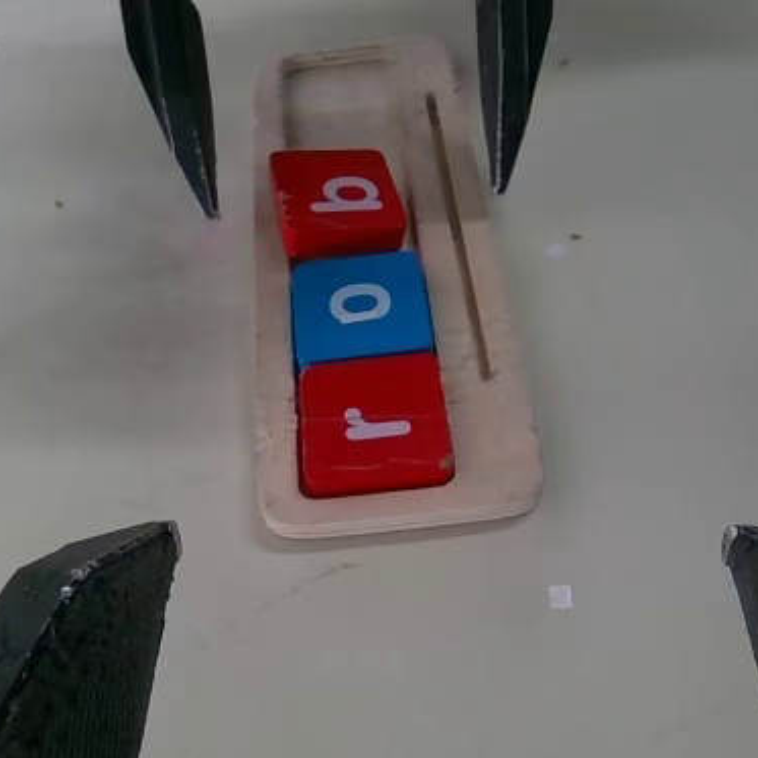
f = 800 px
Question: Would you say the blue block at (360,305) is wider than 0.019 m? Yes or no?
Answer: yes

